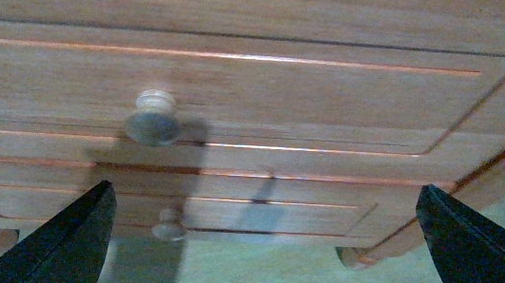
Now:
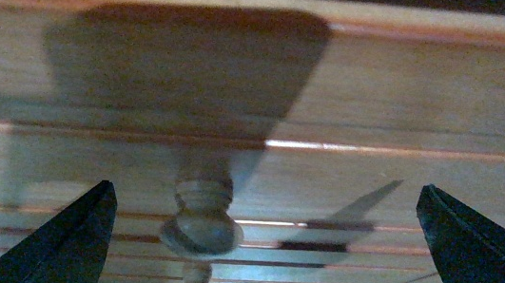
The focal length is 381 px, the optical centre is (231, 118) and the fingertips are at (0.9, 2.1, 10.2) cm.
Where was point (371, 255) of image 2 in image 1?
[301, 184]
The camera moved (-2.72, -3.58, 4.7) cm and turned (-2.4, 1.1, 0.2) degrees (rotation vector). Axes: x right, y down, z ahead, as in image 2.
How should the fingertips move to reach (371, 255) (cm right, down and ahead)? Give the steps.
Same point in image 1: (301, 184)
Lens distortion: small
Without the rotation = (301, 184) rotated by (2.4, -1.1, -0.2) degrees = (293, 167)
Shift in y = 167 - 255 = -88 px
Pixels from centre = 167 - 118 = 49 px
Depth = (focal length · move down - pixels from centre · move ahead) / shift = (381 · (-3.58) - 49 · 4.7) / (-88) = (-1363.98 - 230.3) / (-88) = -1594.28 / (-88) = 18.1 cm
Right of the camera = (x - centre x) · depth / focal length = (371 - 231) · 18.1 / 381 = 6.7 cm
Down from the camera = (y - centre y) · depth / focal length = (255 - 118) · 18.1 / 381 = 6.5 cm
Offset = (right, down, depth) - fingertips = (6.7, 6.5, 18.1) - (0.9, 2.1, 10.2) = (5.8, 4.4, 7.9) cm
Would closing now pinch that exact spot? no
